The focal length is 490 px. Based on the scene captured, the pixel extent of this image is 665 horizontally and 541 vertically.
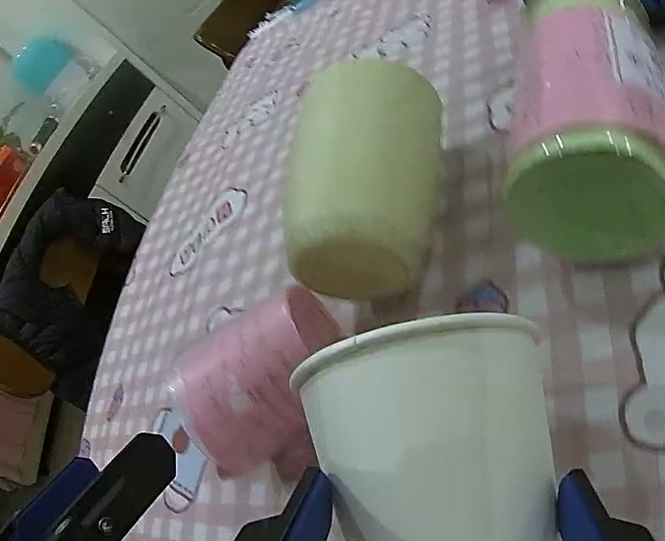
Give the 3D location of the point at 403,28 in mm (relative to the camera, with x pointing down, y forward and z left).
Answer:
(-229, 419, -54)

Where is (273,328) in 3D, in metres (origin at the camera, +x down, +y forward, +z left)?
(0.022, 0.196, 0.024)

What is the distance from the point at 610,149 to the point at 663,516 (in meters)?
0.12

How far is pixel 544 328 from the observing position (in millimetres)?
177

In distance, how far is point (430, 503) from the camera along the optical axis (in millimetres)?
91

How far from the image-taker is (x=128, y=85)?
4.548ft

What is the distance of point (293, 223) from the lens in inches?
8.32

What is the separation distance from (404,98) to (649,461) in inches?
7.39

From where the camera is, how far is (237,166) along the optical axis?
458 millimetres

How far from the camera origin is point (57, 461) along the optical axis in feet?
6.37

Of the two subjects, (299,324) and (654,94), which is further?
(299,324)

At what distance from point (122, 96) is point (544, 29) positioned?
1468mm

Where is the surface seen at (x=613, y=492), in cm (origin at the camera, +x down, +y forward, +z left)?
(7.1, 12.7, -8.9)

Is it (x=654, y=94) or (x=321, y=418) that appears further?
(x=654, y=94)

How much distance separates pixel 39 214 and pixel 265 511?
100.5 cm

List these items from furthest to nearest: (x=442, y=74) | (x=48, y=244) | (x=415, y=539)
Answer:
(x=48, y=244)
(x=442, y=74)
(x=415, y=539)

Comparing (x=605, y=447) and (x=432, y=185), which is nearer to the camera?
(x=605, y=447)

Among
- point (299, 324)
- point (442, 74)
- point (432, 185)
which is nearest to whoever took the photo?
point (299, 324)

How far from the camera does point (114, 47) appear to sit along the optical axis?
1354mm

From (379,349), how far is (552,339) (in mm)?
101

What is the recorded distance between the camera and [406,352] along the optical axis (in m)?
0.10

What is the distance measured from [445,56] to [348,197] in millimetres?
210

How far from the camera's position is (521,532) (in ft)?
0.29
